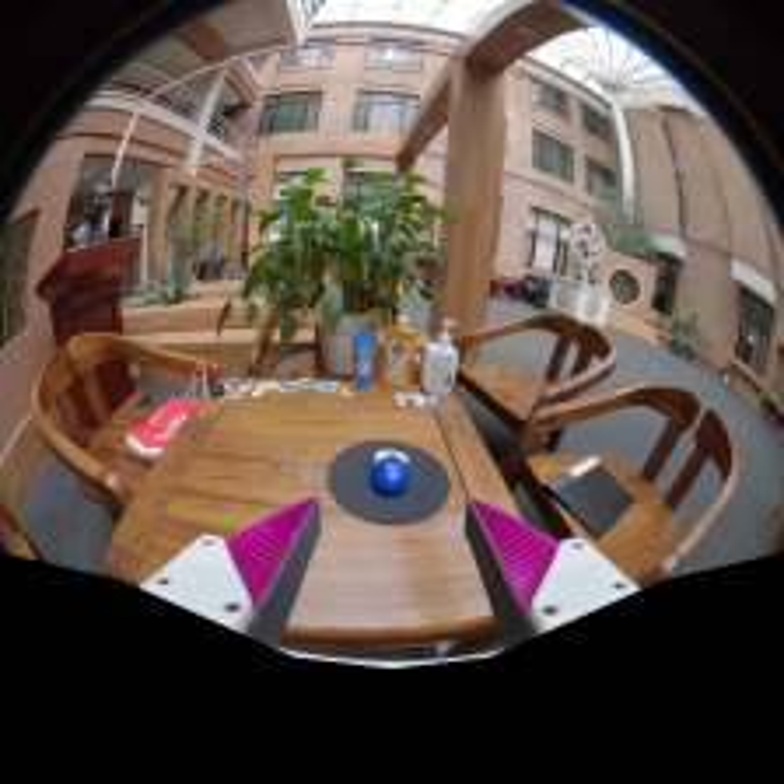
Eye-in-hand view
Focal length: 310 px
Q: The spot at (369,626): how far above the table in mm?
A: 0
